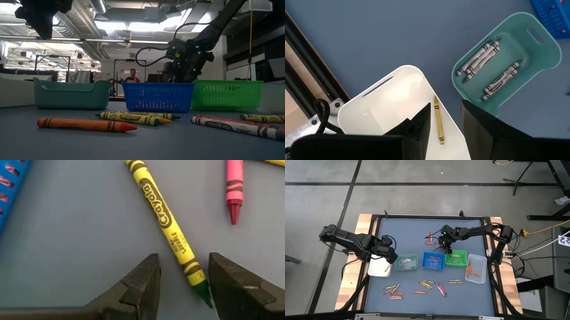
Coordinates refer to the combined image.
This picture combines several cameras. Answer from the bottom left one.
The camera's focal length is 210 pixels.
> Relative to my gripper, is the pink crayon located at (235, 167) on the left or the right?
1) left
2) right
2
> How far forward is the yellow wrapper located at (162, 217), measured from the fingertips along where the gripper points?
0.3 inches.
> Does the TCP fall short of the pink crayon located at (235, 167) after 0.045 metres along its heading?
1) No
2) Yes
1
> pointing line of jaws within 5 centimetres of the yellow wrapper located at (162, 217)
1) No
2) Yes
2
